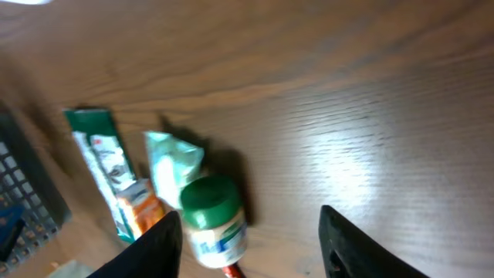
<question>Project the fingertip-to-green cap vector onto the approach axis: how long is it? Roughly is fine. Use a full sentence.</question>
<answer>The fingertips would draw even with the green cap after a forward move of 14 centimeters.</answer>
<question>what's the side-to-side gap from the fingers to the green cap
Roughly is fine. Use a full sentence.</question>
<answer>I need to move sideways to line up with the green cap, and the move is 4 centimeters to the left.</answer>
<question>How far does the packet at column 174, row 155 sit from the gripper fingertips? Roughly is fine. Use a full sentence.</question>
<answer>From the end effector fingertips to the packet at column 174, row 155 it is 21 centimeters.</answer>
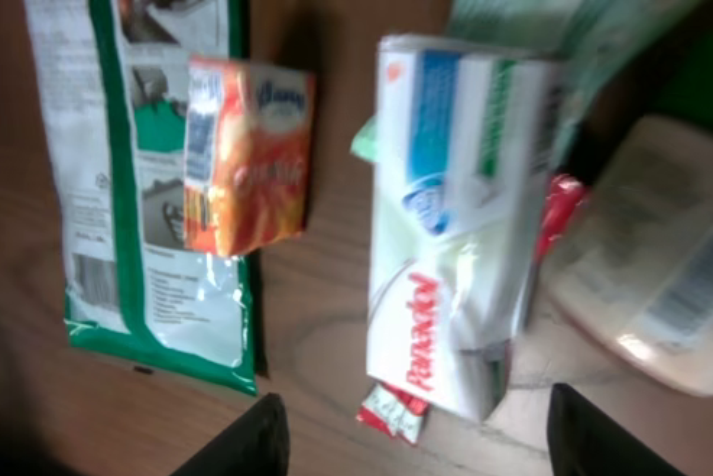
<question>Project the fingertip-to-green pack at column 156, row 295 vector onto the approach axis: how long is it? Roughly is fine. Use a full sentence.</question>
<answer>The fingertips would draw even with the green pack at column 156, row 295 after a forward move of 15 centimeters.</answer>
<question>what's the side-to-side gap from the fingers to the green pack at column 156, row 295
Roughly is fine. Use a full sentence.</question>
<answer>I need to move sideways to line up with the green pack at column 156, row 295, and the move is 14 centimeters to the left.</answer>
